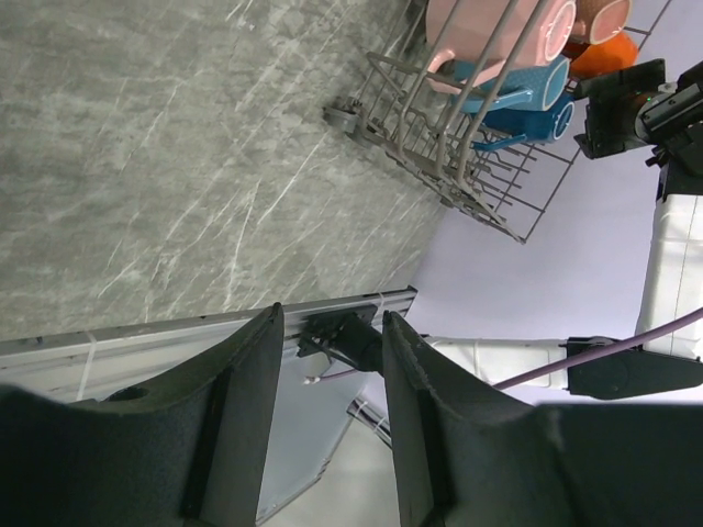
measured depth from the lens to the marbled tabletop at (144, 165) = 29.8cm
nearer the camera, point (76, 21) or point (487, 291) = Point (76, 21)
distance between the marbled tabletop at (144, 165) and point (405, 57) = 31.7cm
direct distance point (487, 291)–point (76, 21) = 78.9cm
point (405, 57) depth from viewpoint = 47.7cm
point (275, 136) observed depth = 38.2cm
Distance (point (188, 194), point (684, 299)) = 52.4cm
